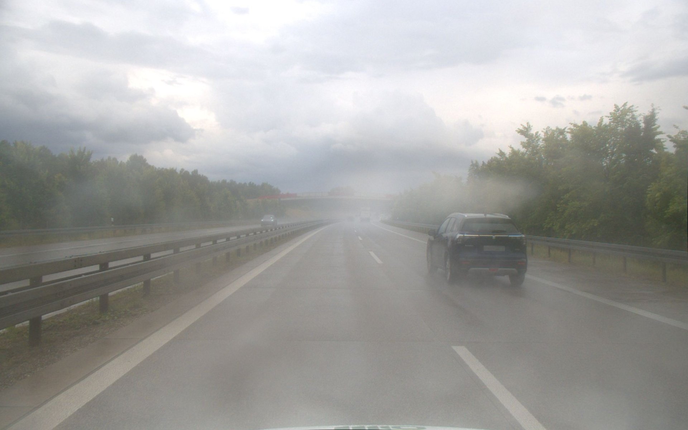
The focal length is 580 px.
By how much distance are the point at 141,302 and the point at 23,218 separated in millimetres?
31339

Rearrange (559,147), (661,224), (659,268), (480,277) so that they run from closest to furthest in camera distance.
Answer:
(480,277) → (659,268) → (661,224) → (559,147)

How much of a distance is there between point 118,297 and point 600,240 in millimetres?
20515

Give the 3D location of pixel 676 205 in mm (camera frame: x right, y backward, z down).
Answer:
(9353, -16537, -174)

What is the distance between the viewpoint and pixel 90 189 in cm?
4370

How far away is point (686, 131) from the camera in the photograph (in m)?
18.2

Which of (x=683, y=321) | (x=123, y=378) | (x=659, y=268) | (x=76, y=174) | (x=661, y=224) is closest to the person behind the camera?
(x=123, y=378)

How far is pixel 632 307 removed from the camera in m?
9.95

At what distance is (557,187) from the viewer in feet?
93.4

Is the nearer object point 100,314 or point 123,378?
point 123,378

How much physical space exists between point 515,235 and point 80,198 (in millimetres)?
39310

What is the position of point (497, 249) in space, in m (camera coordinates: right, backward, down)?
(2.84, -11.09, 0.69)

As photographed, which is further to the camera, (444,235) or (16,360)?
(444,235)

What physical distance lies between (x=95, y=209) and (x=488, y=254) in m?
40.8

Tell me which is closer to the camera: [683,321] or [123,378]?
[123,378]

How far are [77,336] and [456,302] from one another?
6548 millimetres

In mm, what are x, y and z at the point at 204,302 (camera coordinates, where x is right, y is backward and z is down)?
(-2525, -10091, 1510)

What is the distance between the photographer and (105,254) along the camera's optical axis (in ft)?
27.5

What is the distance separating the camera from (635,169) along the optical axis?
22.7 m

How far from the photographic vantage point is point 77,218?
141 feet

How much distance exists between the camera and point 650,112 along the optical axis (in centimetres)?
2240

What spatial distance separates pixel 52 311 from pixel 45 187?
115ft

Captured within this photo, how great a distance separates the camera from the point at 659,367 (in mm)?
5985
